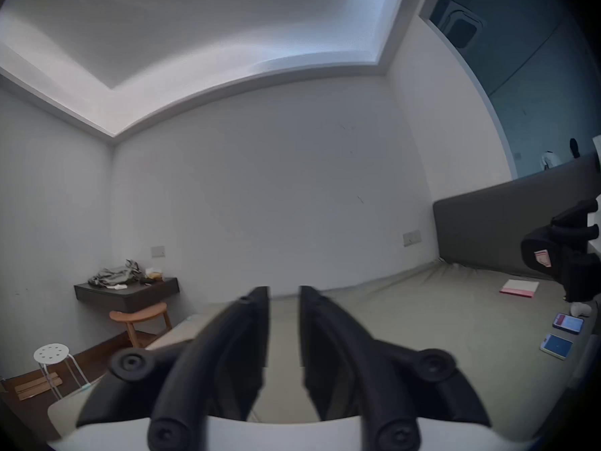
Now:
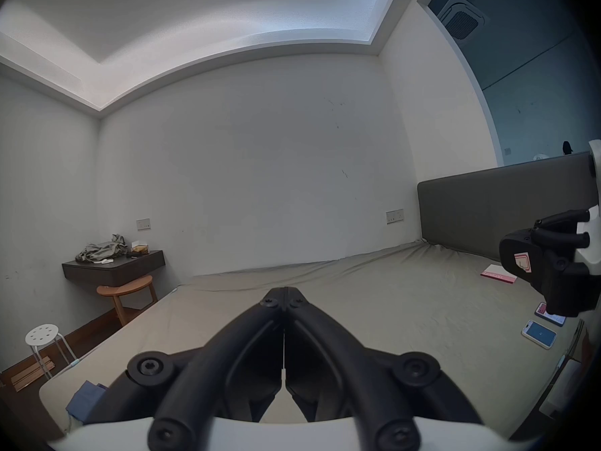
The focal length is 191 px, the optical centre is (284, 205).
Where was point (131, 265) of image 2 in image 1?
[145, 292]
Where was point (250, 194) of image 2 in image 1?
[266, 222]
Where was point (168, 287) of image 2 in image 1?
[182, 314]
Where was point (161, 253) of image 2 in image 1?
[175, 280]
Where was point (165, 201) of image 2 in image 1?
[179, 229]
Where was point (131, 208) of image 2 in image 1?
[145, 234]
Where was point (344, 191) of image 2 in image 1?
[360, 216]
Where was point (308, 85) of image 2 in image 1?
[319, 110]
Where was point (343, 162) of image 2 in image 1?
[357, 187]
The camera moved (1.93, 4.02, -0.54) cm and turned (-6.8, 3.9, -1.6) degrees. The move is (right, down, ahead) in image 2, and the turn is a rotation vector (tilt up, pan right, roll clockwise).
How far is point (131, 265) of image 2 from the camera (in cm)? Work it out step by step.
In image 1: (145, 292)
Lens distortion: too large to triangulate
Estimated depth: about 103.8 cm
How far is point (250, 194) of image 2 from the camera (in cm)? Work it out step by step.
In image 1: (266, 222)
Lens distortion: small
Corrected for the turn = (266, 222) rotated by (6.8, -3.9, 1.6) degrees = (253, 199)
Disparity in y = 199 - 194 = 5 px, too small to triangulate
Estimated depth: about 143.8 cm
